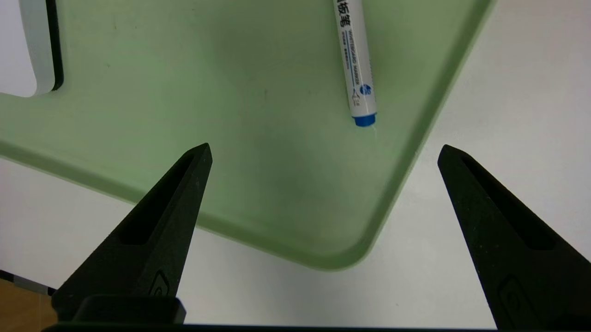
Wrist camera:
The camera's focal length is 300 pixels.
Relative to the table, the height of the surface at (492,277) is 13.5cm.
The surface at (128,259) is 15.6cm above the table.
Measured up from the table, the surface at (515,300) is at 14.5cm.
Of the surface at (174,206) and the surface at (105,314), the surface at (174,206) is lower.
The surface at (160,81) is 0.0cm above the table.
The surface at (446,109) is 0.0cm above the table.
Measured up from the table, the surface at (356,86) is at 1.8cm.
